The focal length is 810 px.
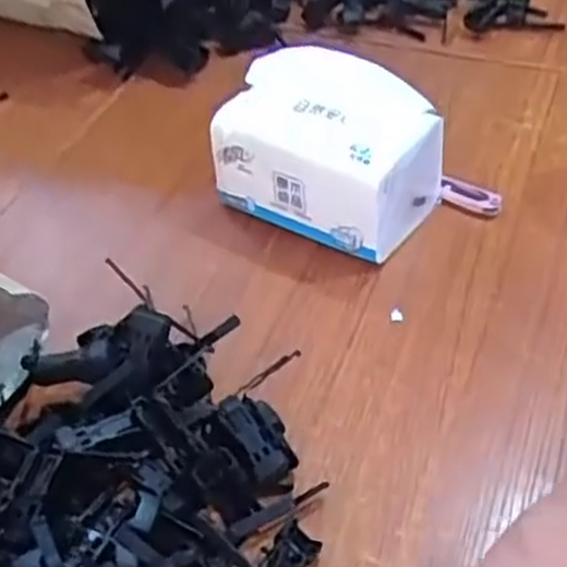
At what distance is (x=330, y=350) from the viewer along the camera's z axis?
0.488 m

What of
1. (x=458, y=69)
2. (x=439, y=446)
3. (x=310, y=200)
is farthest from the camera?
(x=458, y=69)

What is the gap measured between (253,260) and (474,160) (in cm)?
20.6

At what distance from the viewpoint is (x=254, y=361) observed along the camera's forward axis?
18.87 inches

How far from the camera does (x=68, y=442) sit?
1.305 ft

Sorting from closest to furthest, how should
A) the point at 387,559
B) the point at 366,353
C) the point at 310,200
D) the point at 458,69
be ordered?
1. the point at 387,559
2. the point at 366,353
3. the point at 310,200
4. the point at 458,69

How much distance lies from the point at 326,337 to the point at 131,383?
0.410ft

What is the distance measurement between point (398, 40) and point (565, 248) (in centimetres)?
29.4

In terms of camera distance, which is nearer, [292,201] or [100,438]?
[100,438]

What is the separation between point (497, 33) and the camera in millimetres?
750

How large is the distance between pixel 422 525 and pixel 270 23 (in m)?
0.521

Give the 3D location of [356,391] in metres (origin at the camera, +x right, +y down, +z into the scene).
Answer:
(0.042, 0.063, 0.463)

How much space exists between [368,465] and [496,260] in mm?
183

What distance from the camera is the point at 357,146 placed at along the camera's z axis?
1.647ft

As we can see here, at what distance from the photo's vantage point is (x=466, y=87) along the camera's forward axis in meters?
0.681

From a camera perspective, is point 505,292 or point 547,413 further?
point 505,292

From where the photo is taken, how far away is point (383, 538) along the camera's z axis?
39.0cm

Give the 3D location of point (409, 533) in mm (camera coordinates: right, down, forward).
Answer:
(63, 126, 391)

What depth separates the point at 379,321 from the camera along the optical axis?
1.650 feet

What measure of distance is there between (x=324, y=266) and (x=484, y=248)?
10.8 centimetres

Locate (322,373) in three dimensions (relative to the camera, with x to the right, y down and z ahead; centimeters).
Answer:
(2.3, 5.4, 47.6)

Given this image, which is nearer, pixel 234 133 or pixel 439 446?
pixel 439 446

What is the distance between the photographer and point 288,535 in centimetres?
37.3
